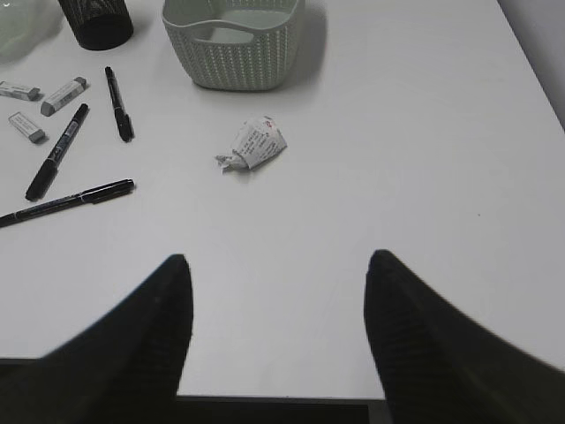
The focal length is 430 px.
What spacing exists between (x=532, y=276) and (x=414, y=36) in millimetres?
344

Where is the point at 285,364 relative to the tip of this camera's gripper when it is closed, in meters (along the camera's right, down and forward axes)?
(0.002, 0.100, 0.201)

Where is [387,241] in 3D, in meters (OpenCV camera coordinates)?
(0.090, 0.040, 0.380)

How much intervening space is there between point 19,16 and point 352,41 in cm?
45.7

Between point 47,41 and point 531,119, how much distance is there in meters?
0.62

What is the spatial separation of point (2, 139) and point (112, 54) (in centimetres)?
17.6

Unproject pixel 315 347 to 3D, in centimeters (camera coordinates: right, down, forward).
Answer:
(2.4, 11.5, 32.8)

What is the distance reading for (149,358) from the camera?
0.283 feet

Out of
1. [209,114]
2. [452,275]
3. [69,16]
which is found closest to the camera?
[452,275]

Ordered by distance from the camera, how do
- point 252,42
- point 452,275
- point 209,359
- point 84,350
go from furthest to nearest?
point 252,42
point 452,275
point 209,359
point 84,350

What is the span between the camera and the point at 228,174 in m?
0.44

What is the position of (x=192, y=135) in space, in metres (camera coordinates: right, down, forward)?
(-0.101, -0.066, 0.475)

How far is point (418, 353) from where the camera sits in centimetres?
8.5

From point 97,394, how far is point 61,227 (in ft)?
1.29

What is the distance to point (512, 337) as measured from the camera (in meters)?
0.32

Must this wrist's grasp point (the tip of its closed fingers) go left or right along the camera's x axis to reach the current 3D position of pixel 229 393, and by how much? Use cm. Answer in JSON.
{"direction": "left", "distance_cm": 3.8}

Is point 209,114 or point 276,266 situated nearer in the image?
point 276,266

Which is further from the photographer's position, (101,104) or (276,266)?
(101,104)

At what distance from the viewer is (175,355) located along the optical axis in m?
0.10

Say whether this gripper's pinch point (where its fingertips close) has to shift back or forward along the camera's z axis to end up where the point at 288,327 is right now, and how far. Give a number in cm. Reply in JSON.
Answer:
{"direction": "forward", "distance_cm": 21.8}

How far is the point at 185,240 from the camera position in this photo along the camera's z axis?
1.288 feet

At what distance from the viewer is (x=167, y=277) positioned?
0.10m

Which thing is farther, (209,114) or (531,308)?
(209,114)

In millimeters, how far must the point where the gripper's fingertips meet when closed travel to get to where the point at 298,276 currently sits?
247

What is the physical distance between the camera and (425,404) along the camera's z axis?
8.0 cm

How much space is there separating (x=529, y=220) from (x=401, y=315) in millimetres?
349

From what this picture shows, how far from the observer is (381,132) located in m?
0.46
